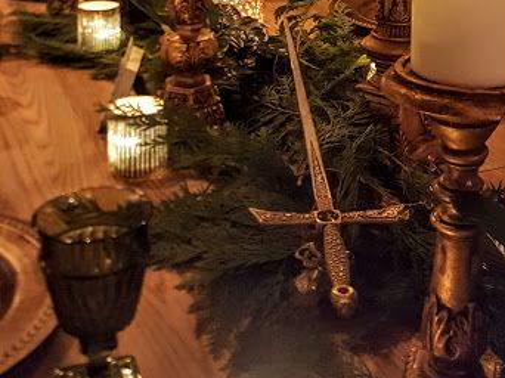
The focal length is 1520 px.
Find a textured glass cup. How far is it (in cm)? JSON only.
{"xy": [95, 296], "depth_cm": 101.2}
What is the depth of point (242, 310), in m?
1.12
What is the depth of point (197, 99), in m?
1.50
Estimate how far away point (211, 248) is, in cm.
117.9
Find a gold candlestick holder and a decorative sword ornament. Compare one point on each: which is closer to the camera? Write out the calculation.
Gold candlestick holder: pixel (457, 236), depth ~ 95.9 cm
Decorative sword ornament: pixel (325, 204), depth ~ 116.6 cm
Compare the depths: 95.9 < 116.6
Closer: gold candlestick holder
